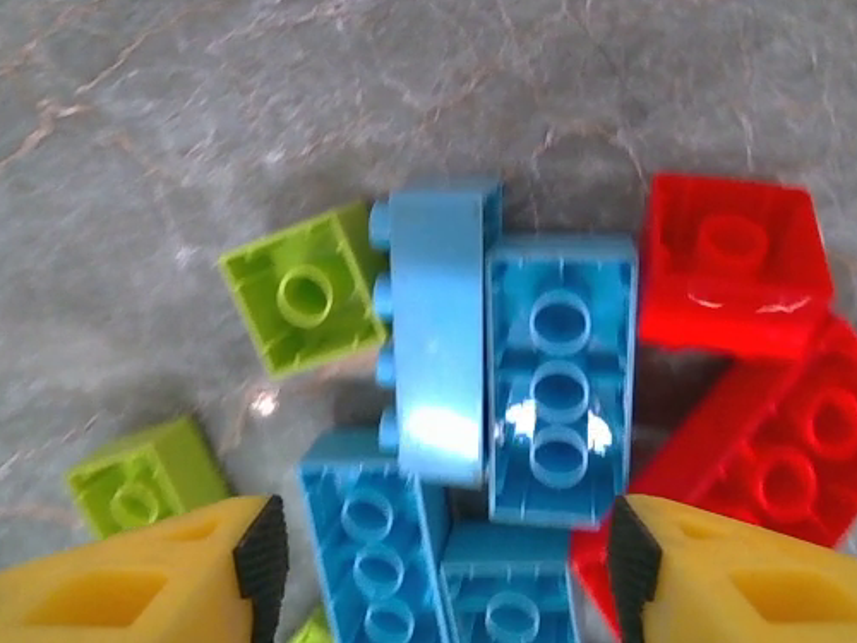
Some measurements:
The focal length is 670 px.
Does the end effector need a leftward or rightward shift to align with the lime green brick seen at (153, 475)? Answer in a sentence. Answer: Measured against the claw, the lime green brick seen at (153, 475) lies left.
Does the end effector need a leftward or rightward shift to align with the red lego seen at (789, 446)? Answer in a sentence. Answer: Measured against the claw, the red lego seen at (789, 446) lies right.
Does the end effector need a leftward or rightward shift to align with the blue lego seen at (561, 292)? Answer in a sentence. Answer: Measured against the claw, the blue lego seen at (561, 292) lies right.
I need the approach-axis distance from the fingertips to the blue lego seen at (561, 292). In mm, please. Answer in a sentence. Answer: The approach depth from the fingertips to the blue lego seen at (561, 292) is about 57mm.
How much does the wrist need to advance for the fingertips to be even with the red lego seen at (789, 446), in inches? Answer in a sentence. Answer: In the gripper's forward direction, the gap from the tips to the red lego seen at (789, 446) measures 1.5in.
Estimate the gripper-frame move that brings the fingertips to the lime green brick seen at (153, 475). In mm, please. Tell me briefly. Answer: Move 80mm to the left, 57mm down and 71mm forward.
